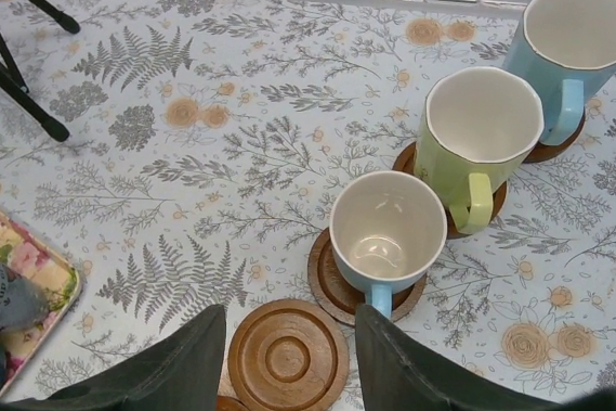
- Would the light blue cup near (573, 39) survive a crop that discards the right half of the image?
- no
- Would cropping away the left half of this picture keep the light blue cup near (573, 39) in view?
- yes
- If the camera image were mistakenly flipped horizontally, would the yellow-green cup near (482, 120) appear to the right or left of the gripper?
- left
